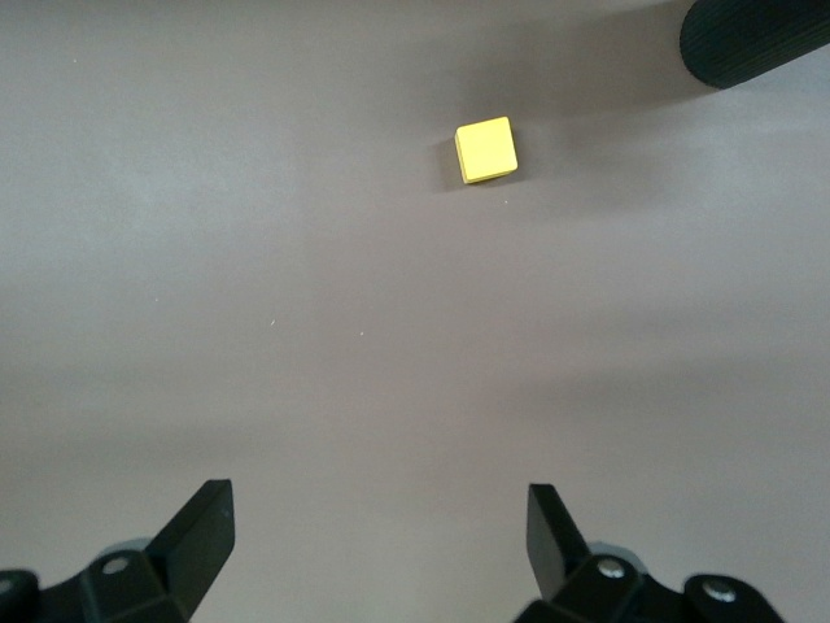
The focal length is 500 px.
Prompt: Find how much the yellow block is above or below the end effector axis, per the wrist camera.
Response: 17.7 centimetres up

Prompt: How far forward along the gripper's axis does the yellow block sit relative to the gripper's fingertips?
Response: 32.7 centimetres

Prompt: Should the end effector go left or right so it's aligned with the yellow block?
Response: Right

